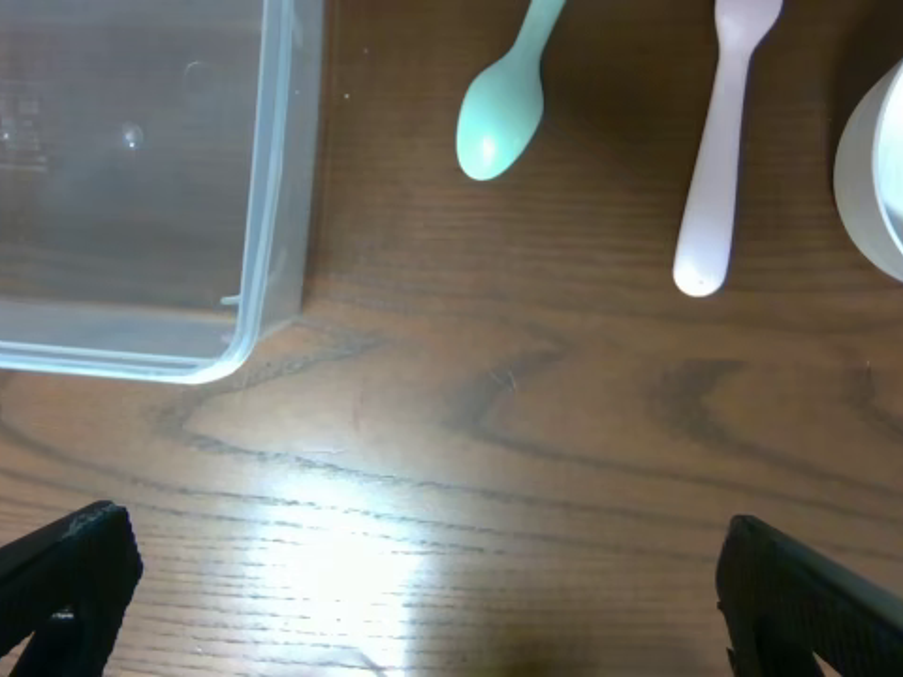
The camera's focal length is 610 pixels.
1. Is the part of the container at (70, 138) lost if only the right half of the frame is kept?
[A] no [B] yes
B
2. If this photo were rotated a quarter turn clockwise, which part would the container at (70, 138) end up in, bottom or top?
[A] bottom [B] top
B
